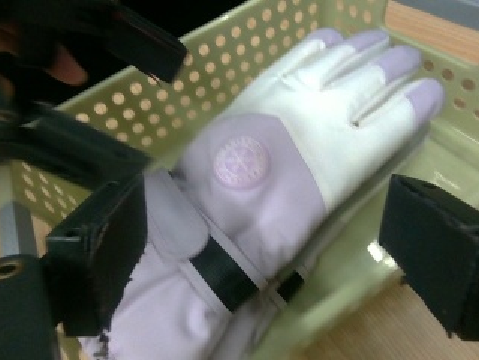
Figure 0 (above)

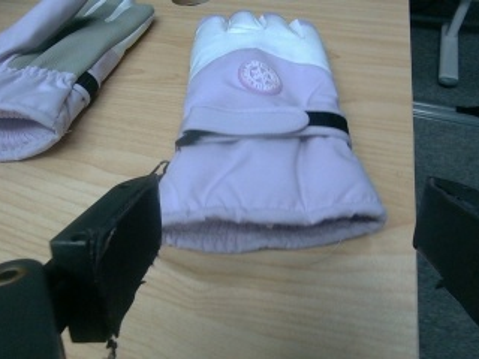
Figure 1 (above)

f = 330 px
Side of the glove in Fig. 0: right.
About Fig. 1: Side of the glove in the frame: left.
